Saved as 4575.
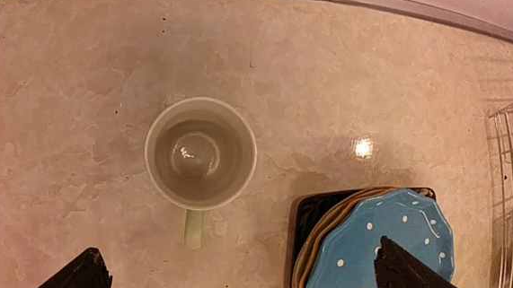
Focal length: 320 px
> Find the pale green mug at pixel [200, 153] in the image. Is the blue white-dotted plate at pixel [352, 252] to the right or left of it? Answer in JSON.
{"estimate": "right"}
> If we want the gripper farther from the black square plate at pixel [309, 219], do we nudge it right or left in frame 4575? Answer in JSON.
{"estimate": "left"}
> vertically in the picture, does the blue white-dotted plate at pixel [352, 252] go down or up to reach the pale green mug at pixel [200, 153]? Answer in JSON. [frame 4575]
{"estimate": "up"}
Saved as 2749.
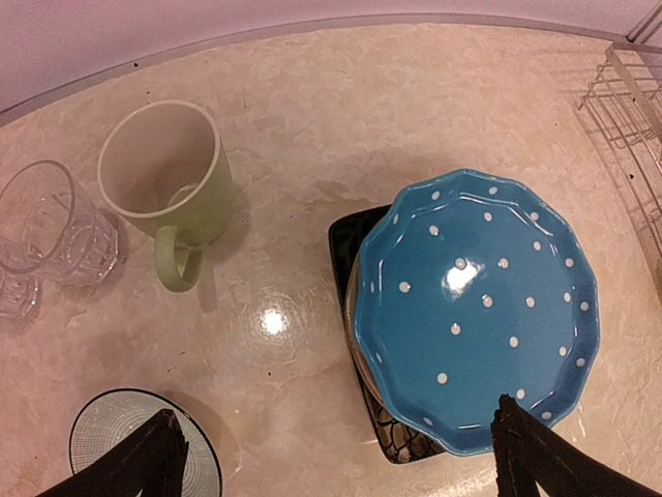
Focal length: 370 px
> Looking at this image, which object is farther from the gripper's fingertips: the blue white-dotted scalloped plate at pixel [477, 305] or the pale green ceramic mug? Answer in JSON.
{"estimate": "pale green ceramic mug"}
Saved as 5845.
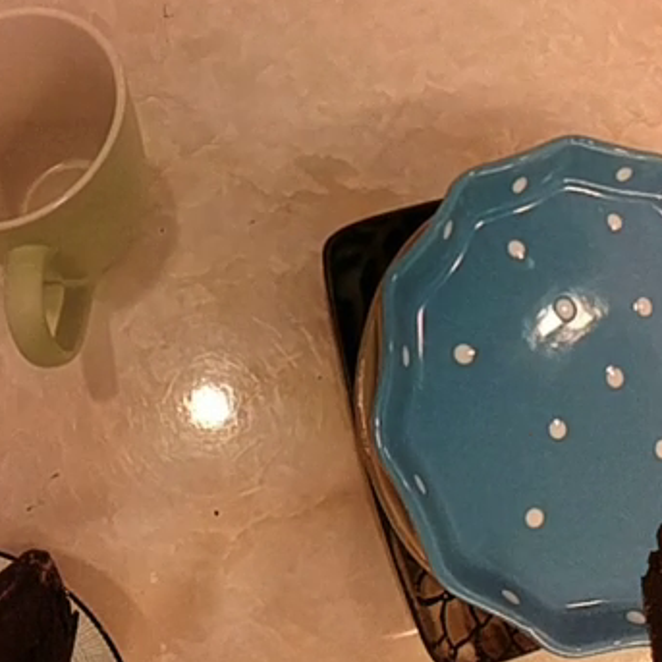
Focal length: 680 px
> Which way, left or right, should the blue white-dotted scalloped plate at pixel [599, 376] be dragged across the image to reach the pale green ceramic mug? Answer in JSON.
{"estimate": "left"}
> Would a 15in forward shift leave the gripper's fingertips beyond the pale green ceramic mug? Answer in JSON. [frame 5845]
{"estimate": true}
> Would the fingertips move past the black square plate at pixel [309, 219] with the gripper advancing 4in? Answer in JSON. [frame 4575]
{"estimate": false}
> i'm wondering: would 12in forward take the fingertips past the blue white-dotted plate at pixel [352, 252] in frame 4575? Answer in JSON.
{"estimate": true}
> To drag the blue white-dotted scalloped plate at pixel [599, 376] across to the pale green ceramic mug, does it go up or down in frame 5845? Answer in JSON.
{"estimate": "up"}
